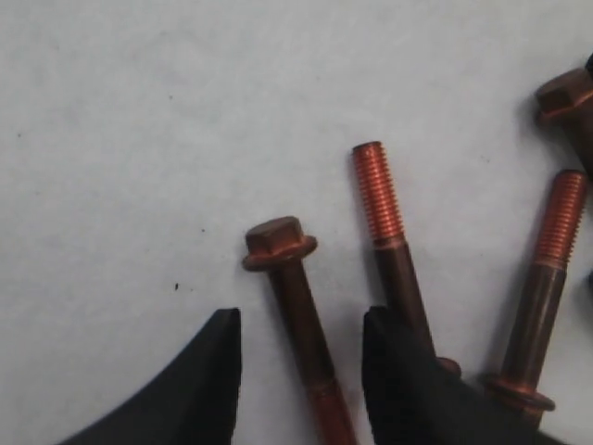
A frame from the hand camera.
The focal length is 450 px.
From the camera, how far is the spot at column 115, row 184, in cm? 12.5 cm
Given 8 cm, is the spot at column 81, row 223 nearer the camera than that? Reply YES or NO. NO
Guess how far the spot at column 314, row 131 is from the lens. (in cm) 13.2 cm
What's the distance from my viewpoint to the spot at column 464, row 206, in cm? 13.9 cm
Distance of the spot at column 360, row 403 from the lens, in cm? 13.7 cm
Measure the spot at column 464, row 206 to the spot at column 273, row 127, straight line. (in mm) 62 mm
